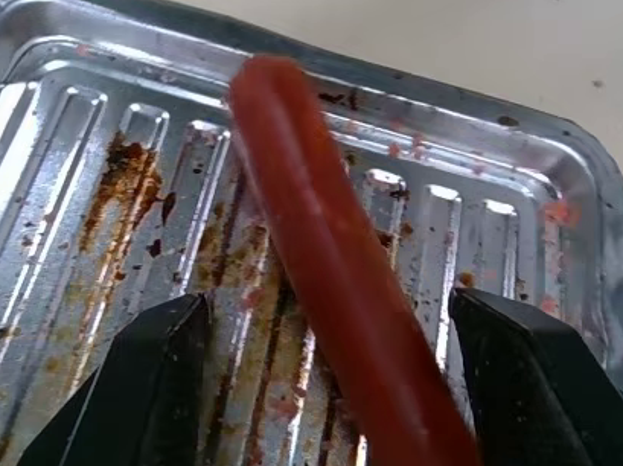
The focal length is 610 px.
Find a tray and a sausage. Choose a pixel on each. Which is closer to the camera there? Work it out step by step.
Tray: pixel (44, 188), depth ≈ 10.9 cm
Sausage: pixel (424, 453), depth ≈ 8.8 cm
Depths: 8.8 < 10.9
Answer: sausage
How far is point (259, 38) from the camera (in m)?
0.126
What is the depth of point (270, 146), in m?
0.104
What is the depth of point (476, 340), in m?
0.102
